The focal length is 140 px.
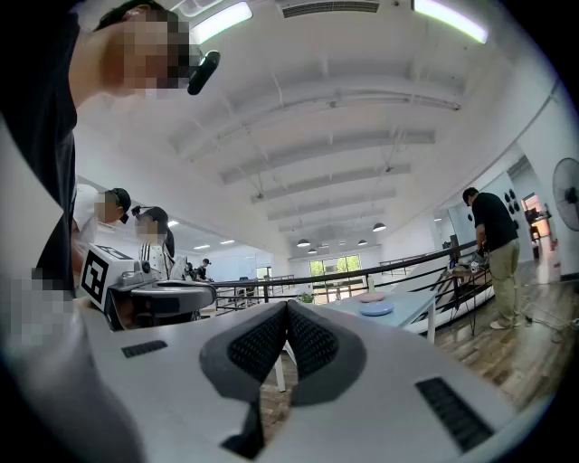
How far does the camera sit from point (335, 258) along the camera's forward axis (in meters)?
6.58

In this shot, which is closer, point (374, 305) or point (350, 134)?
point (374, 305)

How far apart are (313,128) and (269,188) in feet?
7.78

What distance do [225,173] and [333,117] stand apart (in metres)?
2.74

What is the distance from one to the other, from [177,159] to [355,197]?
19.005 ft

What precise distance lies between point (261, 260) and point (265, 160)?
169.79 inches

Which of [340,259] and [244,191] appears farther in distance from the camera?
[340,259]

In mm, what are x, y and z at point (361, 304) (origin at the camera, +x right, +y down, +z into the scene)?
(614, 591, 1009)

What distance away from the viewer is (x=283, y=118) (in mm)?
1831

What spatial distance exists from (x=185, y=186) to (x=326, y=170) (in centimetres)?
357.2

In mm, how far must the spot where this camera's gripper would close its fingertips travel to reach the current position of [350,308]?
1116

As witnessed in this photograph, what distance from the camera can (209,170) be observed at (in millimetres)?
2824

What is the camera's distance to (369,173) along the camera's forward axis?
3773mm

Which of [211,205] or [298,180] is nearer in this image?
[211,205]

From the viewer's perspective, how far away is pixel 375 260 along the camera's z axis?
20.931 ft

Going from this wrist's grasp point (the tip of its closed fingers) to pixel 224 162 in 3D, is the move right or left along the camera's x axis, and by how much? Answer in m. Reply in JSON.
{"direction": "left", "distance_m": 1.469}

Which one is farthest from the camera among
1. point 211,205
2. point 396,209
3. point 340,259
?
point 340,259

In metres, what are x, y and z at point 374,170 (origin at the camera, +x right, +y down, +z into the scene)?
(2.753, -2.053, 3.725)

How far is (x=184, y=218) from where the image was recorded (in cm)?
221.8

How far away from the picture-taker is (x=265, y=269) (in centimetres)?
595.2

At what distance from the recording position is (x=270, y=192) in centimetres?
446.0

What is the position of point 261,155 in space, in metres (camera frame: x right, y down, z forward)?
(-0.615, -1.740, 2.755)

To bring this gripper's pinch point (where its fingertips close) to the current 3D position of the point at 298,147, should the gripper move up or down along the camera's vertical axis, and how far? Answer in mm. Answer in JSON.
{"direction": "up", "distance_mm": 1987}

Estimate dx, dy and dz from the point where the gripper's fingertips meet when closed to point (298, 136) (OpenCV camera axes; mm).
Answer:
(196, -2068, 2337)

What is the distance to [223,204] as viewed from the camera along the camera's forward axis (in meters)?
3.39

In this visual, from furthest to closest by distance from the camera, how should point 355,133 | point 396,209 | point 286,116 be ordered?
point 396,209, point 355,133, point 286,116

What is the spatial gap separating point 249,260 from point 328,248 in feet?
12.72
